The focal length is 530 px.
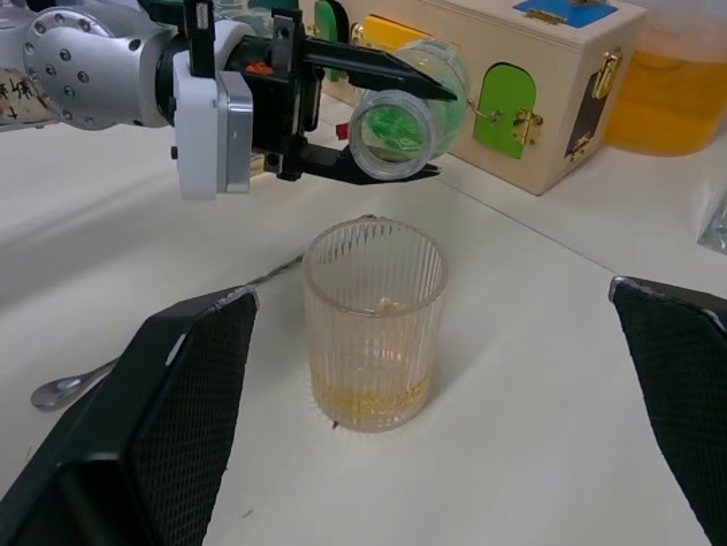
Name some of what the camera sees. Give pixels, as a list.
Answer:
- ribbed glass (375,320)

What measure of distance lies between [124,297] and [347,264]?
0.540 feet

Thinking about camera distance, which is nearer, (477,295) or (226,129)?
(226,129)

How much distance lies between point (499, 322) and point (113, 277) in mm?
254

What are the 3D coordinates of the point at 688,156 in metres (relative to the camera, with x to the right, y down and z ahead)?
(0.323, -0.116, 0.505)

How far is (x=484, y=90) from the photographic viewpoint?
424mm

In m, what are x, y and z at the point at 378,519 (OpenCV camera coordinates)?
(0.007, 0.115, 0.248)

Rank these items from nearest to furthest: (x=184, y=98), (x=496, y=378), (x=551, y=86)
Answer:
(x=184, y=98)
(x=496, y=378)
(x=551, y=86)

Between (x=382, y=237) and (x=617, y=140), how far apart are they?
353 mm

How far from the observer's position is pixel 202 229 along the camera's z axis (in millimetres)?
394

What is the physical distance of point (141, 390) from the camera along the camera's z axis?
0.210 feet

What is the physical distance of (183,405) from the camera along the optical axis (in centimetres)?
6.9

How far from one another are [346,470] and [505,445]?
0.278 feet

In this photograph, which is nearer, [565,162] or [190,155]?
[190,155]

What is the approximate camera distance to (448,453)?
273 mm

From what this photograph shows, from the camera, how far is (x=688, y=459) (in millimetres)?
77

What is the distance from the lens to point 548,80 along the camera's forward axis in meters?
0.39

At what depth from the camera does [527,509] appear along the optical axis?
0.826 feet
